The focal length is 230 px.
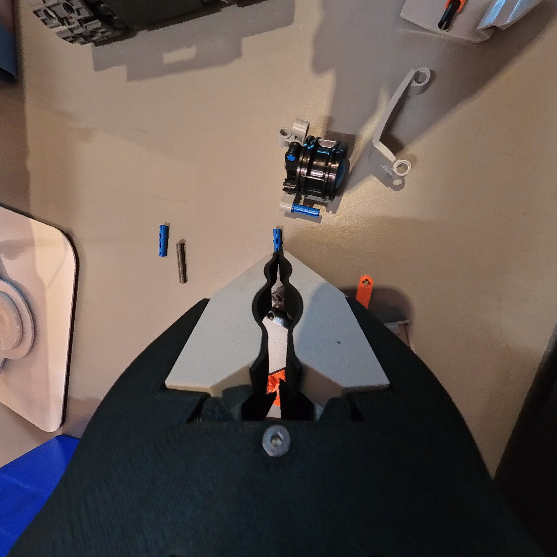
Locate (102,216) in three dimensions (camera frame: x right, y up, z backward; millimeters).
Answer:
(-148, 52, -196)

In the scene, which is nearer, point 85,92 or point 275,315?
point 275,315

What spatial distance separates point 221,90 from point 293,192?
87 millimetres

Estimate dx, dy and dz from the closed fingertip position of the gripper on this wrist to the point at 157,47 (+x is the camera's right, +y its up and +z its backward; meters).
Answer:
(-0.083, 0.144, -0.009)

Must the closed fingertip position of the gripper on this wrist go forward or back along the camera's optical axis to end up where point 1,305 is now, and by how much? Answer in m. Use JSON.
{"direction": "forward", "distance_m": 0.082}

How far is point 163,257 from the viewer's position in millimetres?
185

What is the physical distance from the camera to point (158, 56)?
0.162 meters

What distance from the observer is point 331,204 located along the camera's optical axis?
0.145 metres

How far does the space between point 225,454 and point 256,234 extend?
0.432ft

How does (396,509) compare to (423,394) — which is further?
(423,394)

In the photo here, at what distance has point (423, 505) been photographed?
0.041m

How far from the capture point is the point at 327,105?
13.7 cm

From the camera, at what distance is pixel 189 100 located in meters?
0.160

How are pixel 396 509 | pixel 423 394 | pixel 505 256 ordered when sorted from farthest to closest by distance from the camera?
pixel 505 256 > pixel 423 394 > pixel 396 509

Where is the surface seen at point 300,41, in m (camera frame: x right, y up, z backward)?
(0.013, 0.138, -0.136)

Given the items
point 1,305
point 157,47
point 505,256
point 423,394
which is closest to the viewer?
point 423,394

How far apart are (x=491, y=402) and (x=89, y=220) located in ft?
1.041

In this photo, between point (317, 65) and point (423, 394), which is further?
point (317, 65)

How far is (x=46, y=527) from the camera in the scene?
0.135ft

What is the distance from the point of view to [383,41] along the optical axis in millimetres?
125

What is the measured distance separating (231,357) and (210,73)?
0.595 feet

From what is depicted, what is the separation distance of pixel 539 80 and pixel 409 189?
2.70 inches

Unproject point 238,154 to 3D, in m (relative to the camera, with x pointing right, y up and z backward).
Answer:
(-0.027, 0.083, -0.156)

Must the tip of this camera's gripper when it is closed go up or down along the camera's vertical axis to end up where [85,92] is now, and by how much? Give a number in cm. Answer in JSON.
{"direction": "up", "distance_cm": 13.0}

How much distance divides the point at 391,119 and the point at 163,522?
0.580ft

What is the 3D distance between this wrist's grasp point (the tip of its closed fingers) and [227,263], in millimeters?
42

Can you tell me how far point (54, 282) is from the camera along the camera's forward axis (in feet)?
0.721
